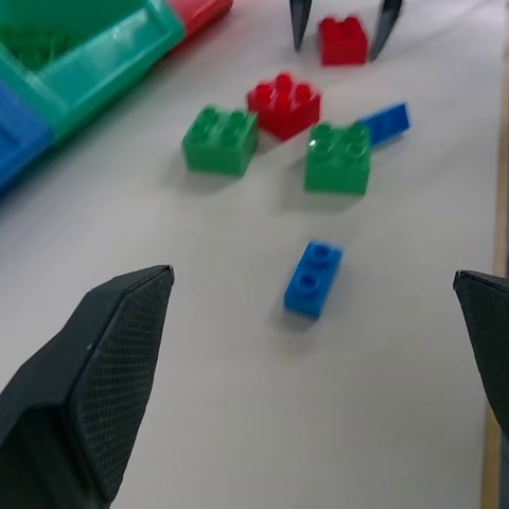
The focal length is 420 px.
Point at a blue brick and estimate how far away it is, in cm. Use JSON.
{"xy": [313, 278], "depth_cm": 16.9}
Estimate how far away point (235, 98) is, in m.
0.274
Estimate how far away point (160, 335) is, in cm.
9.4
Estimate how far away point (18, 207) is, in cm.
21.5
